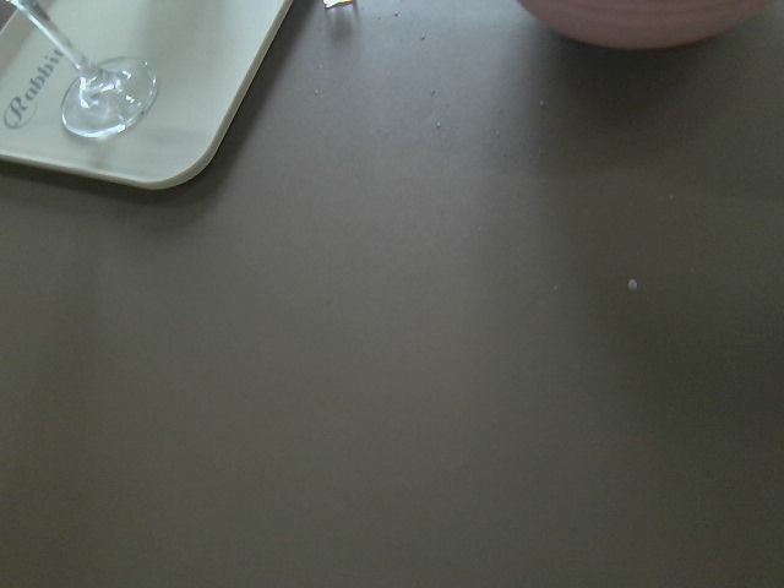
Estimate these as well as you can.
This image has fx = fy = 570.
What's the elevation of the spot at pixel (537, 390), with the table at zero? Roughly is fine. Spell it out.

zero inches

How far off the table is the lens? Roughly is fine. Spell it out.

ten inches

